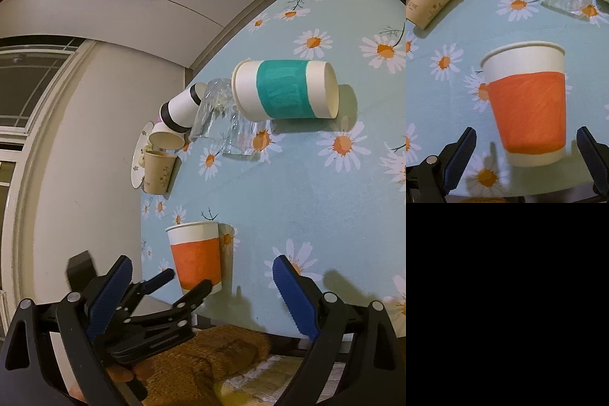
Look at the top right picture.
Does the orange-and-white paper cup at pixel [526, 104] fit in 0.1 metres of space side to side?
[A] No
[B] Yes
B
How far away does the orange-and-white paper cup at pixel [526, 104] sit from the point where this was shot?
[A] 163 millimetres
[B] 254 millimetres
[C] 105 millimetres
C
